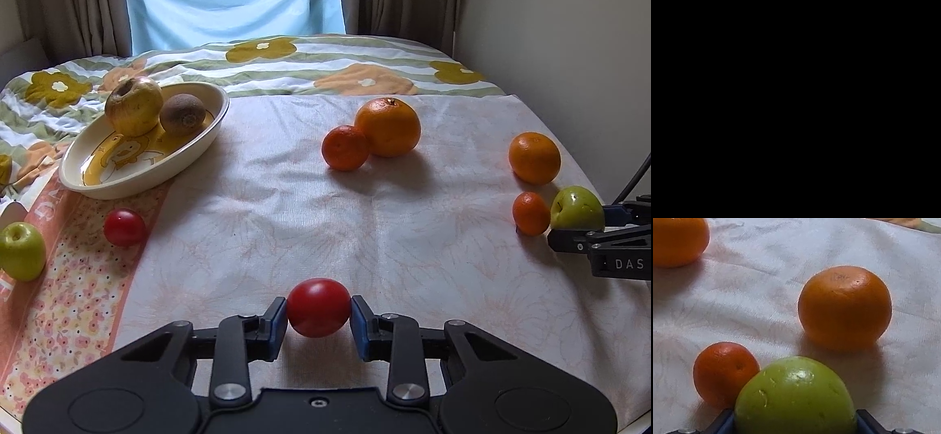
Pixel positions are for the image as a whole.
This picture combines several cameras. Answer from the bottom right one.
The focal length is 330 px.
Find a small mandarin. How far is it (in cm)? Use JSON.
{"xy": [725, 373], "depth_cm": 16.6}
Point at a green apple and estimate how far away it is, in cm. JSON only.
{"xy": [795, 415], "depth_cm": 11.5}
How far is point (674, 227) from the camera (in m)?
0.23
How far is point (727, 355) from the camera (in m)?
0.17
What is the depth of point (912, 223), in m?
0.70
